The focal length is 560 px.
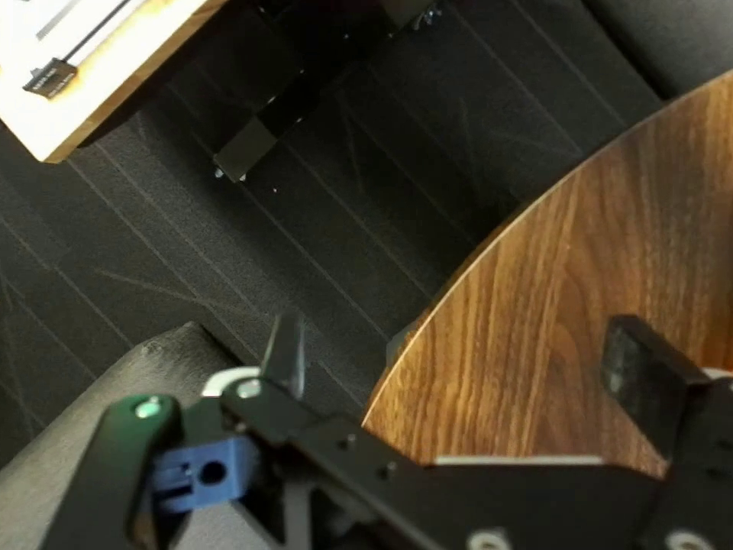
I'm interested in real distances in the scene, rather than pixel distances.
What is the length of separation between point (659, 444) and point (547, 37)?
1.316m

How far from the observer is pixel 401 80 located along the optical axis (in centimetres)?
128.5

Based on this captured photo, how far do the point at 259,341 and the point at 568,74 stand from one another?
95.2 centimetres

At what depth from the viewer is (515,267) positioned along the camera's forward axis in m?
0.287

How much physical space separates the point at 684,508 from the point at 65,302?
1.517m

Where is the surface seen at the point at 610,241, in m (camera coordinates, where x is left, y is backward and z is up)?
(-0.122, -0.284, 0.017)

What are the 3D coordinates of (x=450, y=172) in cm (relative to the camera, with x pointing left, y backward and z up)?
(-19.4, -131.2, 23.9)

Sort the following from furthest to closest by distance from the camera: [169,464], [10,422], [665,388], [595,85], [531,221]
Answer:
[10,422] > [595,85] > [531,221] > [665,388] > [169,464]

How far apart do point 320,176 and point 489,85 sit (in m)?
0.437

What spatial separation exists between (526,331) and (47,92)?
468 mm

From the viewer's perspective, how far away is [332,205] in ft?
4.342

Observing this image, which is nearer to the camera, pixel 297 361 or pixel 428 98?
pixel 297 361

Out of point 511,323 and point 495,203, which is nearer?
point 511,323

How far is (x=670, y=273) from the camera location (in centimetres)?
28.5

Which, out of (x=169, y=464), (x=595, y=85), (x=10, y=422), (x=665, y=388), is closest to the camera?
(x=169, y=464)

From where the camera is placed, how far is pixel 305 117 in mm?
1296

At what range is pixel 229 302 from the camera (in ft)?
4.458

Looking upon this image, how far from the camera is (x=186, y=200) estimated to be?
1.325 m

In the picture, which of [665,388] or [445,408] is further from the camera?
[445,408]

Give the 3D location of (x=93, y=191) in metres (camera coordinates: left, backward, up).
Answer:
(0.657, -1.327, 0.201)

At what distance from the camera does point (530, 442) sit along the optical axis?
0.297m

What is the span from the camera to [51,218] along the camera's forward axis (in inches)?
52.78

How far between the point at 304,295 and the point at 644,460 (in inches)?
43.26
